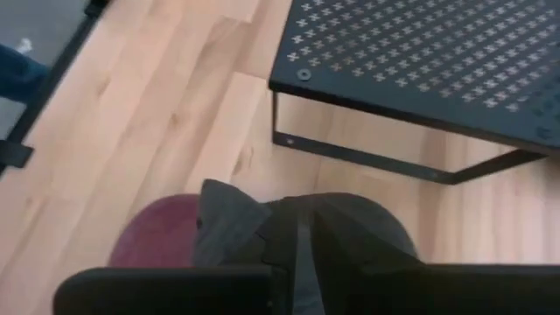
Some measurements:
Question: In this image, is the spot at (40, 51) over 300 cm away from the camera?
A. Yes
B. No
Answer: B

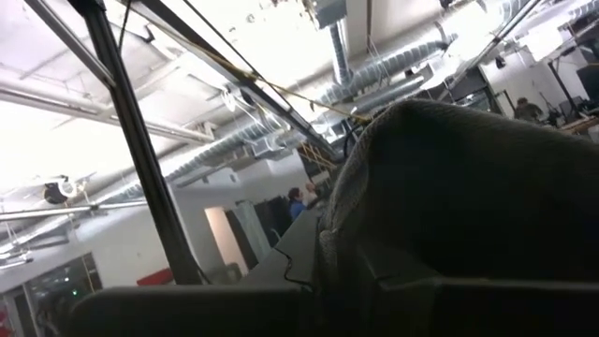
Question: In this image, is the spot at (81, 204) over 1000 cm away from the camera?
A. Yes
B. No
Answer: B

